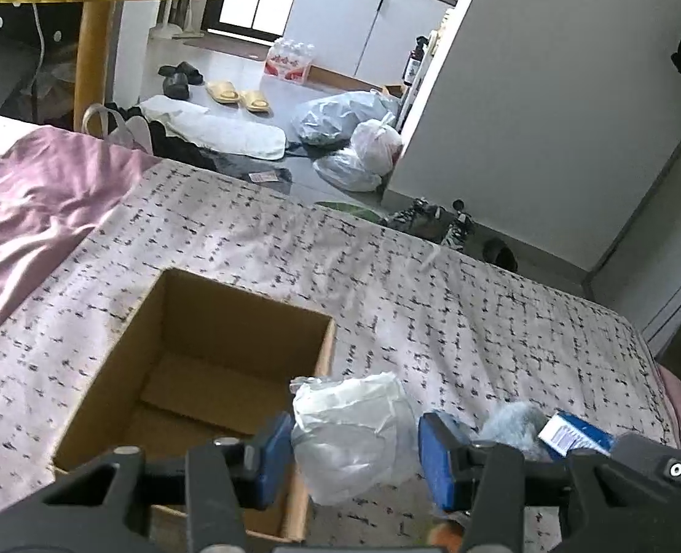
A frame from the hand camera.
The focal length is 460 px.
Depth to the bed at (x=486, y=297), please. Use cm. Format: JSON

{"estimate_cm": 61.6}

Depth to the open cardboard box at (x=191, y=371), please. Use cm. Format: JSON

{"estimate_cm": 38.5}

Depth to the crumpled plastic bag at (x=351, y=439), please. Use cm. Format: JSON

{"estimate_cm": 13.1}

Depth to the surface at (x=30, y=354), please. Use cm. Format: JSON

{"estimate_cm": 34.5}

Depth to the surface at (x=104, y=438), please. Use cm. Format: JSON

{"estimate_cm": 27.7}

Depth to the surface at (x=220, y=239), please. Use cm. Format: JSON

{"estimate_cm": 54.8}

